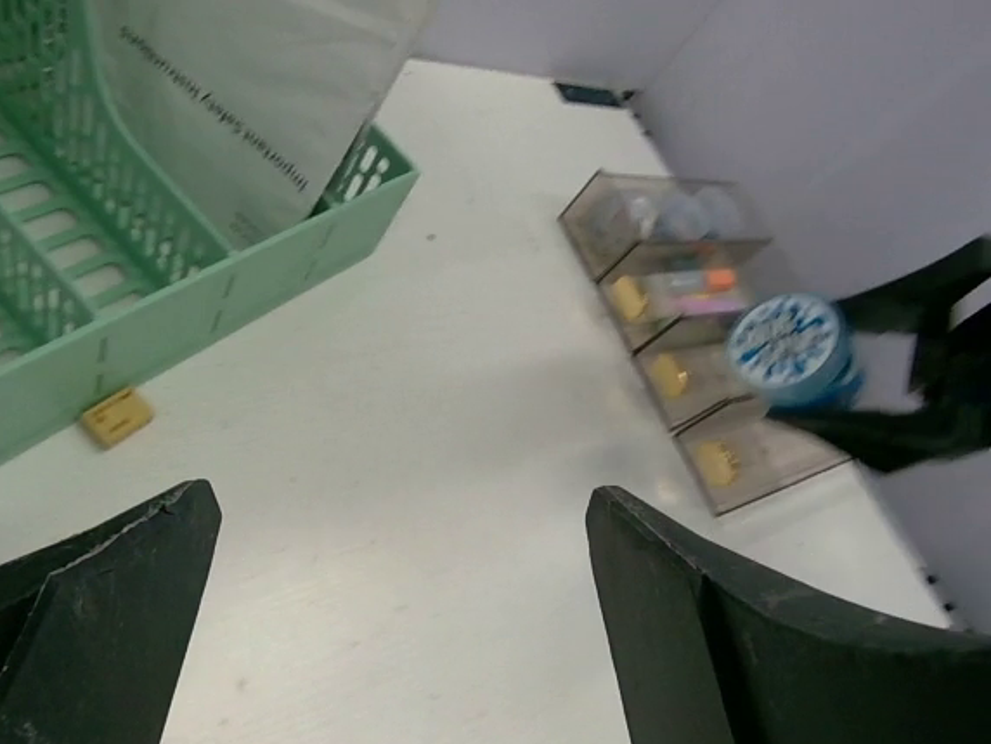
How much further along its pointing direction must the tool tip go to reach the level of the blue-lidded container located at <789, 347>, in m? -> The blue-lidded container located at <789, 347>: 0.214 meters.
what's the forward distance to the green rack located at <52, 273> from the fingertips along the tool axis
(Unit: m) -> Something like 0.180 meters.
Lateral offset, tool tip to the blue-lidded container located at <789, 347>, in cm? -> Roughly 22.5 centimeters right.
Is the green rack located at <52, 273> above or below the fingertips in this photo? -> In the photo, the green rack located at <52, 273> is above the fingertips.
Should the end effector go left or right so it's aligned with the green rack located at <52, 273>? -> Left, judging by the image.
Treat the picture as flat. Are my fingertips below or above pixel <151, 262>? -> In the picture, the fingertips are below pixel <151, 262>.
